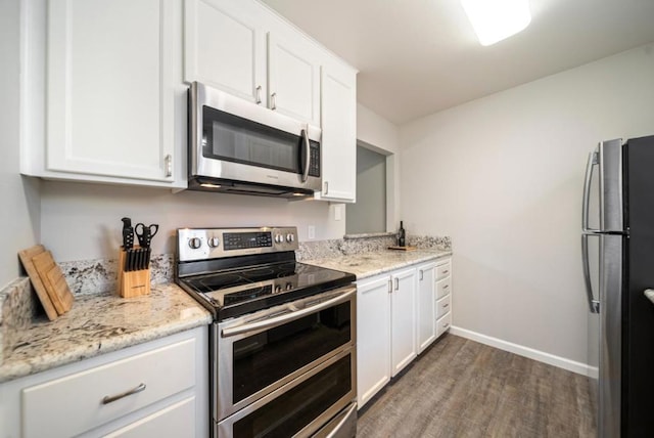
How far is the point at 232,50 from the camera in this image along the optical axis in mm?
1309

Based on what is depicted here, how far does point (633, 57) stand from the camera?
1.79 m

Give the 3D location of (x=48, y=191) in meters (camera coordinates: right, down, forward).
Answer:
(-1.21, -0.12, 1.06)

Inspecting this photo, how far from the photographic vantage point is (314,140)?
5.35 ft

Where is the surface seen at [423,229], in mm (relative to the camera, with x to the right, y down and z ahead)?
(1164, 129, 2943)

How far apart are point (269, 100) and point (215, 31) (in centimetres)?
40

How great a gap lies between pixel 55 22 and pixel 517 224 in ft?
10.5

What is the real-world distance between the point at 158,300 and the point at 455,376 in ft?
7.17

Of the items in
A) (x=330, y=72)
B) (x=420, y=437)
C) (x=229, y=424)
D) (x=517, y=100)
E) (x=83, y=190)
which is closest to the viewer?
(x=229, y=424)

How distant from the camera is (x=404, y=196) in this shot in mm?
3135

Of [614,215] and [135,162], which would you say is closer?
[135,162]

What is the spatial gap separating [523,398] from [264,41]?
9.56 feet

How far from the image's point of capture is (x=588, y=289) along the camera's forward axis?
152 cm

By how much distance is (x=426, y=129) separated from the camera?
2926 millimetres

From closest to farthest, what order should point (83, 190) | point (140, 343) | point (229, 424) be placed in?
1. point (140, 343)
2. point (229, 424)
3. point (83, 190)

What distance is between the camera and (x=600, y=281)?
4.26ft

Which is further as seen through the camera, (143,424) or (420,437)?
(420,437)

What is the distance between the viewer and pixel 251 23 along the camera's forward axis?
4.54ft

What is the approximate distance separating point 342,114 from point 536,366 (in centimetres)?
268

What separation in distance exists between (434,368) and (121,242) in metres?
2.42

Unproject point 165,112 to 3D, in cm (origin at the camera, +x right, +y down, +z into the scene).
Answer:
(-73, -48, 111)

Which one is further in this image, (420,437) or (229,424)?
(420,437)

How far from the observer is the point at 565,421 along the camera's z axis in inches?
60.0
